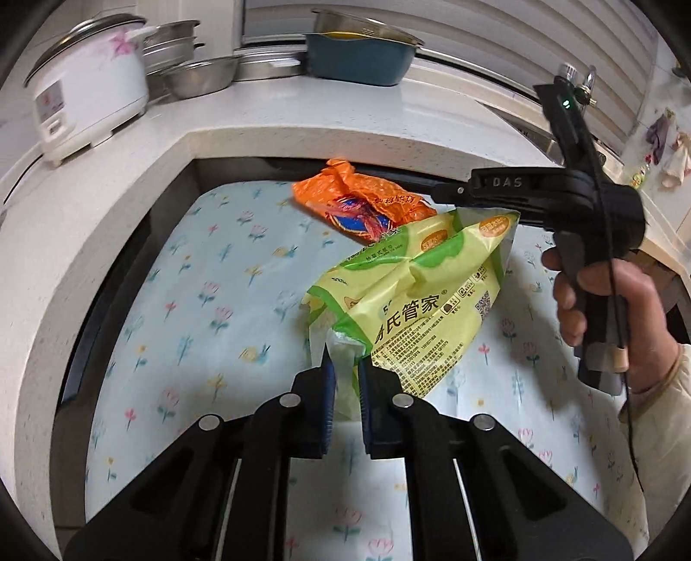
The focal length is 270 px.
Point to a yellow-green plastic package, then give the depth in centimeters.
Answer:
(413, 293), 13.5 centimeters

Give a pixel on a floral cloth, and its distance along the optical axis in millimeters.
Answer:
(194, 302), 190 millimeters

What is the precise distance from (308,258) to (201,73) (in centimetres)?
45.4

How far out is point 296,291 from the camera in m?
0.206

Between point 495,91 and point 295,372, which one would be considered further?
point 495,91

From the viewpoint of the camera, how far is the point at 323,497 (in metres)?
0.115

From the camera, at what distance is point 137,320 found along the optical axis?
17.2cm

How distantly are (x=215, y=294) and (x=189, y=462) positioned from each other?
166 mm

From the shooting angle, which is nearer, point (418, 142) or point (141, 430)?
point (141, 430)

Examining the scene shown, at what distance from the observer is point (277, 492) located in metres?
0.043

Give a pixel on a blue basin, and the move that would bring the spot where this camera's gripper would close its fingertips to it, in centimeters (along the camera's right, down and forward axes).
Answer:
(357, 56), offset (2.3, -48.3, 26.2)

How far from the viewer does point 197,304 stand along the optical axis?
189 millimetres

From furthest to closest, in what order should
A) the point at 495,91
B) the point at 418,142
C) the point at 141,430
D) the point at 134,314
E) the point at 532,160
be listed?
the point at 495,91
the point at 532,160
the point at 418,142
the point at 134,314
the point at 141,430

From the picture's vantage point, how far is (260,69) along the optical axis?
0.421m

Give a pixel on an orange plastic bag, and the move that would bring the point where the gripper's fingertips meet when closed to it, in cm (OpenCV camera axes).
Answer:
(362, 203), offset (1.6, -11.1, 12.5)

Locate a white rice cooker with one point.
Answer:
(86,99)

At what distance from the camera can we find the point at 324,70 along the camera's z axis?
1.453ft

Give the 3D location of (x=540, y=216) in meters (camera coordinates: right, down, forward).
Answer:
(0.128, -0.042, 0.138)

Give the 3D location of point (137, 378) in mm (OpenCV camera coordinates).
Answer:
(-156, 73, 143)

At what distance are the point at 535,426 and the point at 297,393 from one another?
18.7 centimetres

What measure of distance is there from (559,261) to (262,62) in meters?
0.625

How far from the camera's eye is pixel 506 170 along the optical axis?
13.2 cm
